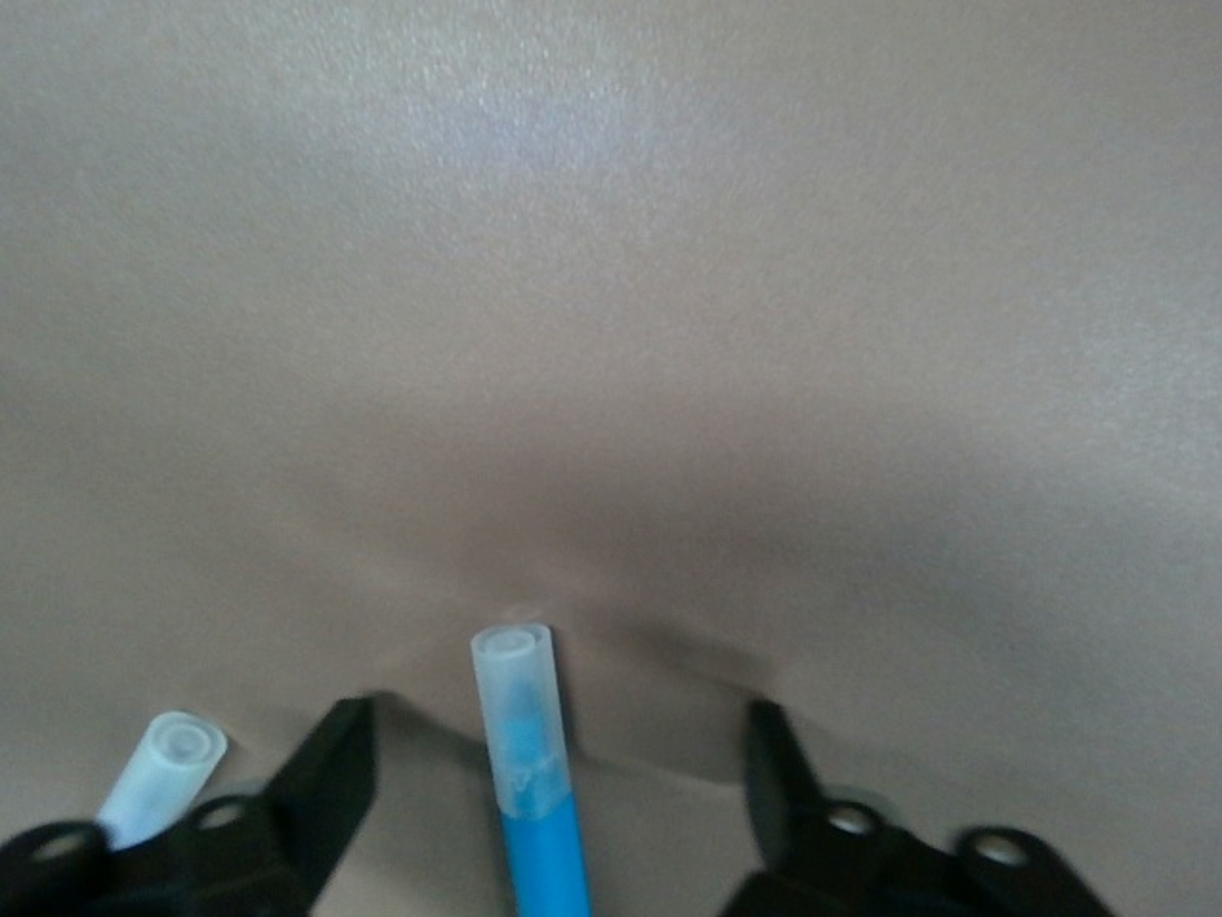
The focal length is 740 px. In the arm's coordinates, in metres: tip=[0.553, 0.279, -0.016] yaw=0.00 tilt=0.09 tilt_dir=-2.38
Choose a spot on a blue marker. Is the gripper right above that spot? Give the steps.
Blue marker: pixel (516, 663)
Going straight down, the gripper lands at: (567, 730)
Offset right in the image ~ -0.007 m
Offset up in the image ~ 0.024 m
Image right, in the arm's axes = (cos(yaw), sin(yaw)) = (cos(0.00), sin(0.00)) = (1.000, 0.000)
Image up, in the arm's axes = (-sin(yaw), cos(yaw)) = (0.000, 1.000)
Move = offset right * image right + offset up * image up = -0.007 * (1.000, 0.000) + 0.024 * (0.000, 1.000) = (-0.007, 0.024) m
Target = tip + move = (0.553, 0.279) + (-0.007, 0.024) = (0.546, 0.303) m
Distance to move = sqrt((-0.007)**2 + 0.024**2) = 0.025 m
Lined up (within 0.02 m)? 0.025 >= 0.02, so no
